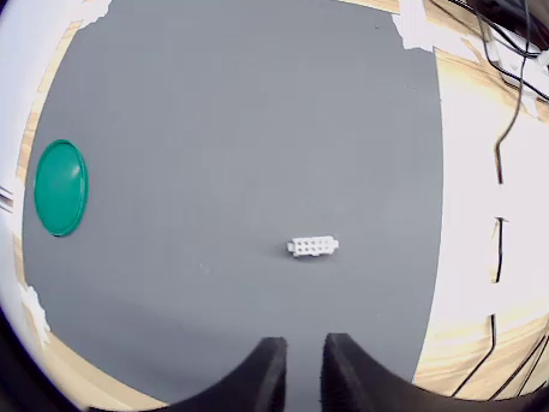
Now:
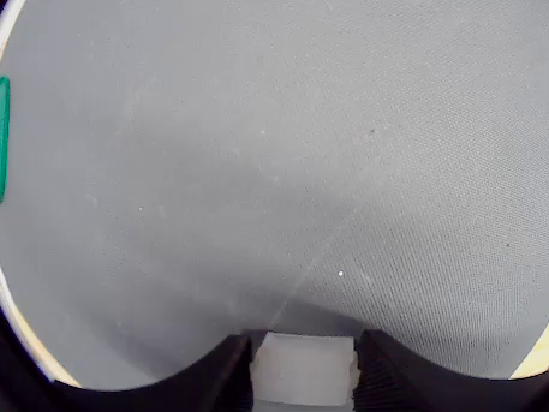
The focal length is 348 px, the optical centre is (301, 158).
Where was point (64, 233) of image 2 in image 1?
[165, 226]
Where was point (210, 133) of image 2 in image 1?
[252, 164]
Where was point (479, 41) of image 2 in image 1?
[346, 115]
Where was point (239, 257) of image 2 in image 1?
[269, 207]
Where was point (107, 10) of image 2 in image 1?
[181, 113]
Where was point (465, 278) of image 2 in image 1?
[359, 203]
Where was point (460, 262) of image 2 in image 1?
[354, 196]
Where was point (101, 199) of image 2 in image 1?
[199, 200]
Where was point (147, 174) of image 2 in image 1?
[225, 184]
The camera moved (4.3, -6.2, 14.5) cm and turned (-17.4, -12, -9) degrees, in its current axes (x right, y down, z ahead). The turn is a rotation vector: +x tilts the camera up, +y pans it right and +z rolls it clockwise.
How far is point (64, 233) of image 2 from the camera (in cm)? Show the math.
Same point in image 1: (165, 226)
Lens distortion: too large to triangulate
Depth ~ 9.1 cm
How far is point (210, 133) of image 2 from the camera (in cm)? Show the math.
Same point in image 1: (252, 164)
Lens distortion: small
Without the rotation = (252, 164) rotated by (17.4, 12, 9) degrees = (333, 54)
Parallax in x = 333 - 210 = 123 px
Pixels from centre = 333 - 301 = 32 px
Depth = (focal length * move right - pixels from centre * move ahead) / parallax = (348 * 4.3 - 32 * 14.5) / 123 = (1496.4 - 464) / 123 = 1032.4 / 123 = 8.4 cm
